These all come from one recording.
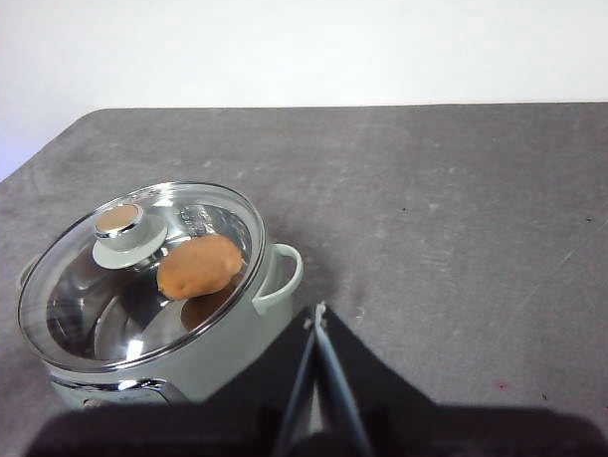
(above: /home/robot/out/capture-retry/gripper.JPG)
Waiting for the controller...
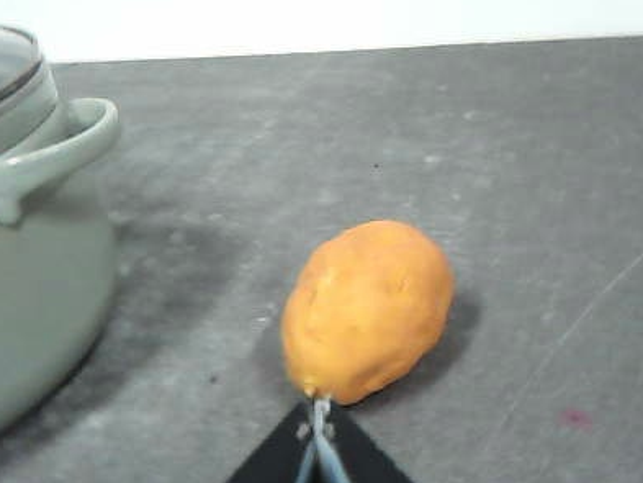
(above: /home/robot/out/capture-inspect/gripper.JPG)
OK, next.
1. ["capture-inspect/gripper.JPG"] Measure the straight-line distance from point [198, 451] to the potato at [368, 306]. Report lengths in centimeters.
Close to 9.3 centimetres.
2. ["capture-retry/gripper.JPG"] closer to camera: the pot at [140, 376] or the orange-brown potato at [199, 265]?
The nearer one is the pot.
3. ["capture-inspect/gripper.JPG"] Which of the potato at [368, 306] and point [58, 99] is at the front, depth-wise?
I'd say the potato at [368, 306].
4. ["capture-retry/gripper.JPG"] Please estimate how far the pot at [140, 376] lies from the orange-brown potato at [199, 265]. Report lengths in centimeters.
Roughly 13.6 centimetres.
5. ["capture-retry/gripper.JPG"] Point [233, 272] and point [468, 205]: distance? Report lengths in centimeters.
roughly 32.2 centimetres
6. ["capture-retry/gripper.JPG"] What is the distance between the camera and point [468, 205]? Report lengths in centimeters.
Maybe 59.3 centimetres.
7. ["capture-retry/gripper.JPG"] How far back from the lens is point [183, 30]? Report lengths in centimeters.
Looks like 84.4 centimetres.
